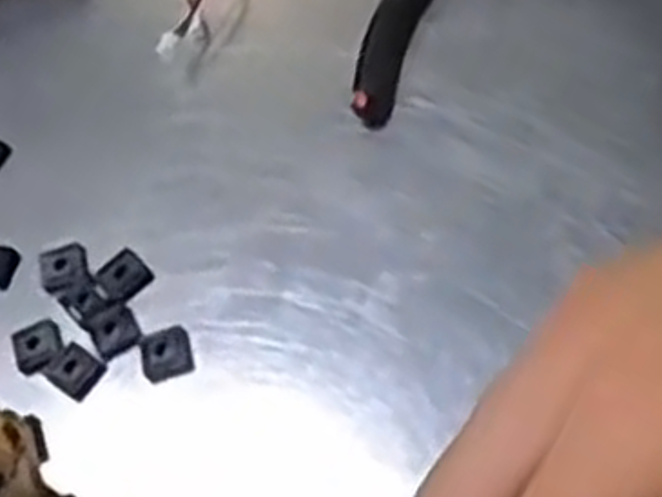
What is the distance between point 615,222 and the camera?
0.369m

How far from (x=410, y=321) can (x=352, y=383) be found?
0.024 m

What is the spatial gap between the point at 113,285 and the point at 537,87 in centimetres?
14.4

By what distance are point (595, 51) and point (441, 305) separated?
0.322ft

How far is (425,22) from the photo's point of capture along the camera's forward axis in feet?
1.384

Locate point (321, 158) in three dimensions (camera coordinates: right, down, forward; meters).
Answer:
(-0.003, -0.028, 0.407)

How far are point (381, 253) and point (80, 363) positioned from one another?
0.307 ft

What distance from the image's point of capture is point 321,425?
372mm

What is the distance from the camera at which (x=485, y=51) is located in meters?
0.408

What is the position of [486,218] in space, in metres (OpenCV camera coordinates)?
(0.046, -0.009, 0.379)

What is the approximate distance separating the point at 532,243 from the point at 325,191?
0.229 ft

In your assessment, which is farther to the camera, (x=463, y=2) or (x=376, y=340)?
(x=463, y=2)

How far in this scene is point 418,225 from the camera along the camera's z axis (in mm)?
385

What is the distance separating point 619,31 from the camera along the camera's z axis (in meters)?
0.400

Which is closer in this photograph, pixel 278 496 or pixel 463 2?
pixel 278 496

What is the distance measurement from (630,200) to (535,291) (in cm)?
4.1

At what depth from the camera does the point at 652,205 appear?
0.369 meters

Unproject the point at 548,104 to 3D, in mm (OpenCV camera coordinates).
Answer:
(67, -45, 393)

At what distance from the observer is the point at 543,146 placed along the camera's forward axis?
1.268ft

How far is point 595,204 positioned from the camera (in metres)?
0.373
